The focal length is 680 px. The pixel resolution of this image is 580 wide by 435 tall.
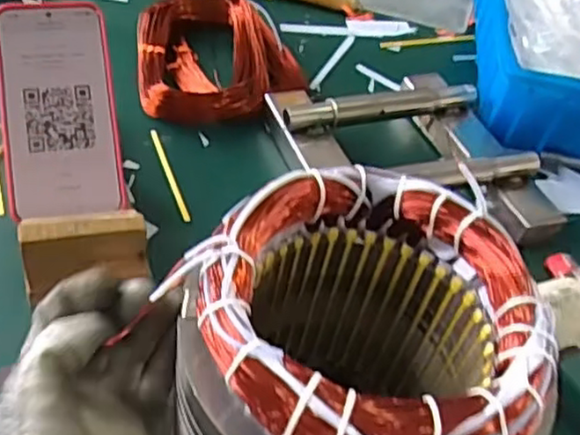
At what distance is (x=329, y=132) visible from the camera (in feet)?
1.903

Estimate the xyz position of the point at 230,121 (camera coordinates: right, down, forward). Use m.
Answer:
(-0.055, -0.088, 0.625)

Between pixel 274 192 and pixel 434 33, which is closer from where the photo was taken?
pixel 274 192

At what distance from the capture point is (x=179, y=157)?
570 mm

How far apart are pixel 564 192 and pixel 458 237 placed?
1.137 ft

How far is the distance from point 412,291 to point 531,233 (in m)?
0.233

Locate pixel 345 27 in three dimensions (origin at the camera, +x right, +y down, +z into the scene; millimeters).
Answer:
(58, -202, 744)

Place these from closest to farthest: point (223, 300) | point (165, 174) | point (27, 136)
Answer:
point (223, 300), point (27, 136), point (165, 174)

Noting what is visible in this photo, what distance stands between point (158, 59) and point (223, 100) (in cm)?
7.6

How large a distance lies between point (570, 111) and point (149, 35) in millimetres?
384

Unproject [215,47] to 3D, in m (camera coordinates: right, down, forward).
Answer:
(-0.075, -0.169, 0.682)

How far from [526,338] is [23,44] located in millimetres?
391

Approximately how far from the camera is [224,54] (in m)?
0.674

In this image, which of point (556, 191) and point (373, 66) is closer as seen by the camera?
point (556, 191)

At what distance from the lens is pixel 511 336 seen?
28.0 centimetres

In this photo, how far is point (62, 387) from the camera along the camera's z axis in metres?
0.271

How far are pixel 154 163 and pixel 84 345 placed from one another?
29.0cm

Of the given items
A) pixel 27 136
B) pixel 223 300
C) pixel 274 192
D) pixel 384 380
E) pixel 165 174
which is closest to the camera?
pixel 223 300

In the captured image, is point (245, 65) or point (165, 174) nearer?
point (165, 174)

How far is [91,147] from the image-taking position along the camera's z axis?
1.581 ft

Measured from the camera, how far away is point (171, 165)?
0.560 meters

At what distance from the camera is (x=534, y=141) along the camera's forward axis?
0.631 m

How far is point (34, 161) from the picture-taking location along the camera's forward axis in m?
0.465
